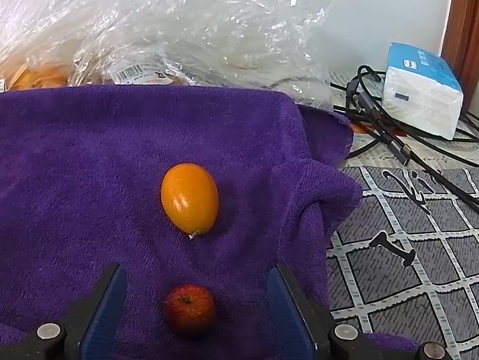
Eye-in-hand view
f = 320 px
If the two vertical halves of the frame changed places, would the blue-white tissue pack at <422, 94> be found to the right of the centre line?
no
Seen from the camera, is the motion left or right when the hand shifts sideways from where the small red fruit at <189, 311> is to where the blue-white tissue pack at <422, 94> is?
right
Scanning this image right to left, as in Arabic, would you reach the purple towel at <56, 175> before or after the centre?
after
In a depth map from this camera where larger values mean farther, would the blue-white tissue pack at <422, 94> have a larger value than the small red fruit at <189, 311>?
yes
